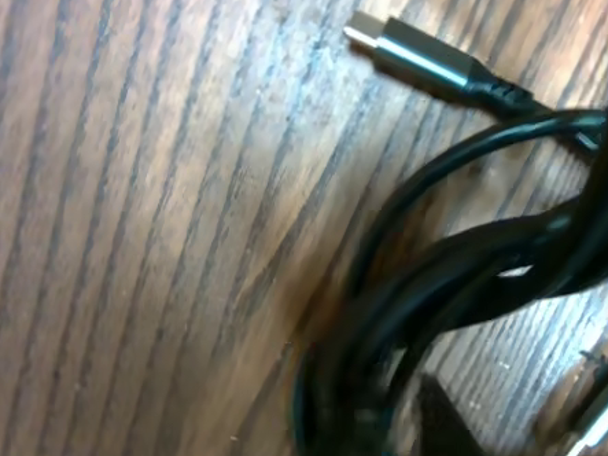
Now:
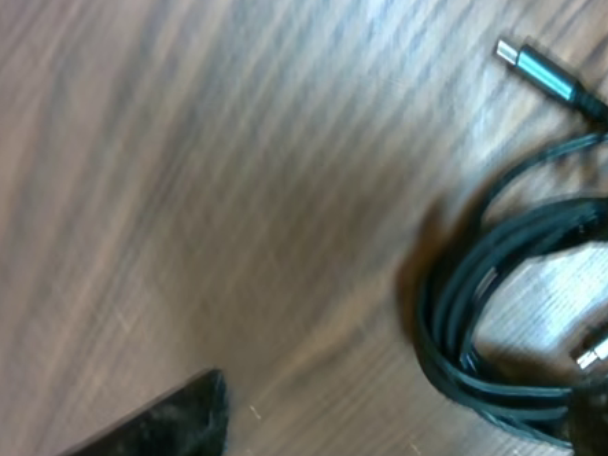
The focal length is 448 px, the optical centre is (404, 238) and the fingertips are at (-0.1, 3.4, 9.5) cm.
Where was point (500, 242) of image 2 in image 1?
[383, 313]
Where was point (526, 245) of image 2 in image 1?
[425, 311]
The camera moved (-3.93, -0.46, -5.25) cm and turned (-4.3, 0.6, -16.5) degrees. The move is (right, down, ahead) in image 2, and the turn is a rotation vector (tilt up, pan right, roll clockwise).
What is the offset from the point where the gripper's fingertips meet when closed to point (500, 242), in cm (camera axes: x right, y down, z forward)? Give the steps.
Match in image 1: (383, 313)
Lens distortion: small
With the camera's turn undone = (383, 313) rotated by (4.3, -0.6, 16.5) degrees = (363, 270)
Disparity in x = 363 − 500 = -137 px
Pixels from centre = 363 − 404 = -41 px
Depth = (focal length × move right − pixels from centre × move ahead) ÷ disparity = (448 × (-3.93) − (-41) × (-5.25)) ÷ (-137) = (-1760.64 − 215.25) ÷ (-137) = -1975.89 ÷ (-137) = 14.4 cm
Right of the camera = (x − centre x) × depth ÷ focal length = (500 − 404) × 14.4 ÷ 448 = 3.1 cm
Down from the camera = (y − centre y) × depth ÷ focal length = (242 − 238) × 14.4 ÷ 448 = 0.1 cm
Offset = (right, down, depth) − fingertips = (3.1, 0.1, 14.4) − (-0.1, 3.4, 9.5) = (3.2, -3.3, 4.9) cm
If I closed now, would that point be between the fingertips? no
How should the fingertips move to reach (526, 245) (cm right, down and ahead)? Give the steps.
Match in image 1: (425, 311)
Lens distortion: small
With the camera's turn undone = (425, 311) rotated by (4.3, -0.6, 16.5) degrees = (404, 280)
Disparity in x = 404 − 526 = -122 px
Pixels from centre = 404 − 404 = 0 px
Depth = (focal length × move right − pixels from centre × move ahead) ÷ disparity = (448 × (-3.93) − 0 × (-5.25)) ÷ (-122) = (-1760.64 − 0) ÷ (-122) = -1760.64 ÷ (-122) = 14.4 cm
Right of the camera = (x − centre x) × depth ÷ focal length = (526 − 404) × 14.4 ÷ 448 = 3.9 cm
Down from the camera = (y − centre y) × depth ÷ focal length = (245 − 238) × 14.4 ÷ 448 = 0.2 cm
Offset = (right, down, depth) − fingertips = (3.9, 0.2, 14.4) − (-0.1, 3.4, 9.5) = (4.0, -3.2, 4.9) cm
If I closed now, would that point be between the fingertips? no
